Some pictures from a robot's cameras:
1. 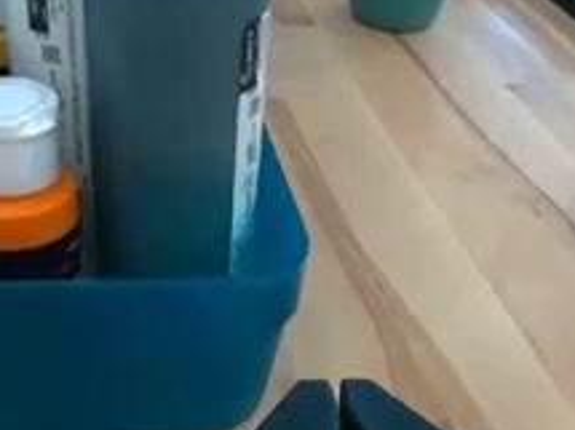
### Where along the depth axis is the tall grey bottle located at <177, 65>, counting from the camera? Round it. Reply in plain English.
0.22 m from the camera.

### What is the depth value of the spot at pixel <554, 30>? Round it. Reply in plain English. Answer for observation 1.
About 0.59 m.

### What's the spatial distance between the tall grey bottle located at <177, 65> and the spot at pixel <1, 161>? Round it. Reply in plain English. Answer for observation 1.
approx 0.05 m

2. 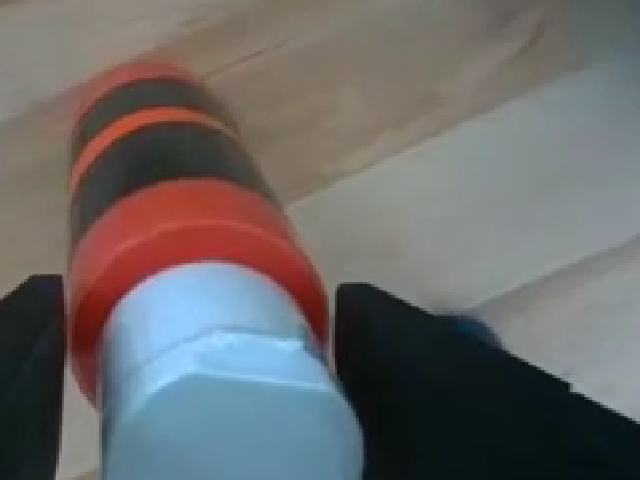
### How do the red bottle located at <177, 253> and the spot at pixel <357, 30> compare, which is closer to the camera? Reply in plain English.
The red bottle located at <177, 253> is closer to the camera.

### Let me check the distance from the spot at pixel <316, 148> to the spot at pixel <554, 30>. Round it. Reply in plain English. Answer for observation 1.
I'd say 0.25 m.

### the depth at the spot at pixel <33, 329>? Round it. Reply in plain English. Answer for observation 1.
The camera is 0.22 m from the spot at pixel <33, 329>.

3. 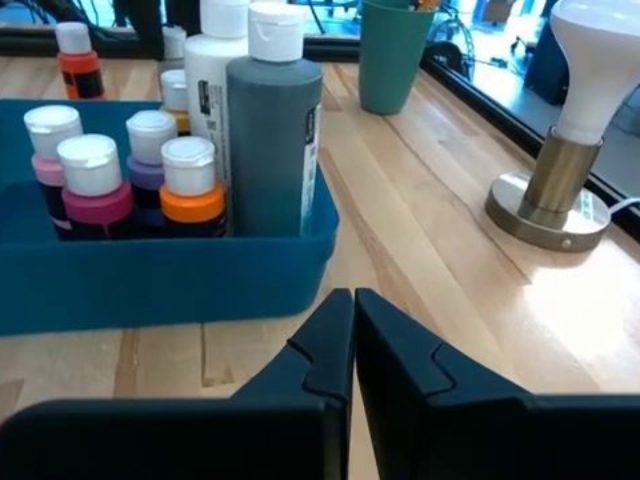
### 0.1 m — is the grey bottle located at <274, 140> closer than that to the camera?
no

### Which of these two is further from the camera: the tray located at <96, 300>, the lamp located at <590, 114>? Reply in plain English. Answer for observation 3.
The lamp, by depth.

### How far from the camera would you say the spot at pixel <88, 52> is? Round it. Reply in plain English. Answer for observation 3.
I'd estimate 0.40 m.

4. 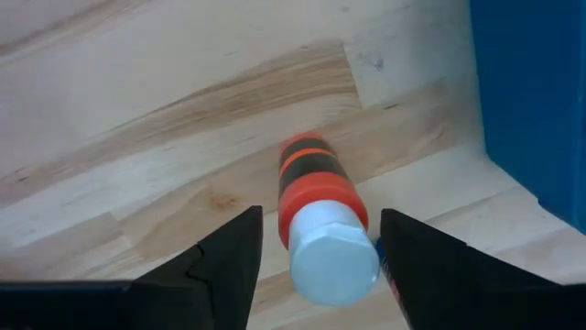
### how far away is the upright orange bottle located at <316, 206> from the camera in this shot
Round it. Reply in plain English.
Looks like 0.10 m.

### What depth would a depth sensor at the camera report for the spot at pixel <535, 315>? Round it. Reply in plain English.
About 0.05 m.

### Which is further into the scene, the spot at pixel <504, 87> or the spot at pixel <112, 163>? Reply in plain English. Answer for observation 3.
The spot at pixel <504, 87> is deeper.

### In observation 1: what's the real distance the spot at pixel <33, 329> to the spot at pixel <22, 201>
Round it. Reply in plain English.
About 0.03 m, straight-line.

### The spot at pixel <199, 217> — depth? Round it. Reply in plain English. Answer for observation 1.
0.24 m, roughly.

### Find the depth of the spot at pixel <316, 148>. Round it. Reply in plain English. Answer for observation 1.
Roughly 0.42 m from the viewpoint.

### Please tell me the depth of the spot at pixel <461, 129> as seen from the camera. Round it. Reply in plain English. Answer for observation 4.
That's 0.18 m.

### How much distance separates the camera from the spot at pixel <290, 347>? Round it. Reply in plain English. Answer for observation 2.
The depth is 0.09 m.

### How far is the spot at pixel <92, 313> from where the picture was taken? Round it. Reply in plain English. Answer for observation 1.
Somewhere near 0.22 m.

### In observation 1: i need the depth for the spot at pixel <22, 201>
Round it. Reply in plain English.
The spot at pixel <22, 201> sits about 0.22 m away.

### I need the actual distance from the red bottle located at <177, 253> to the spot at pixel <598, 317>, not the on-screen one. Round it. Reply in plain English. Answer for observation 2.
Just about 0.14 m.

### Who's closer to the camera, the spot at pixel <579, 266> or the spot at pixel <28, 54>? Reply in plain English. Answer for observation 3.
Pretty sure it's the spot at pixel <579, 266>.

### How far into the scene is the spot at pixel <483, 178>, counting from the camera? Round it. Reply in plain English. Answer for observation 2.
I'd say 0.20 m.

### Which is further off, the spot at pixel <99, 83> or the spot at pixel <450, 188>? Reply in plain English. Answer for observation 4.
It would be the spot at pixel <450, 188>.

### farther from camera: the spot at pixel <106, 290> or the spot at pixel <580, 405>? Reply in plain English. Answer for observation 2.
Farther: the spot at pixel <106, 290>

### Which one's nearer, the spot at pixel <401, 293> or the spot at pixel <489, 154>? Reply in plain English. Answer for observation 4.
The spot at pixel <401, 293> is in front.

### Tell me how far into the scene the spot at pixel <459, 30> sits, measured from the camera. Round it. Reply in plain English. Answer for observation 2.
About 0.18 m.

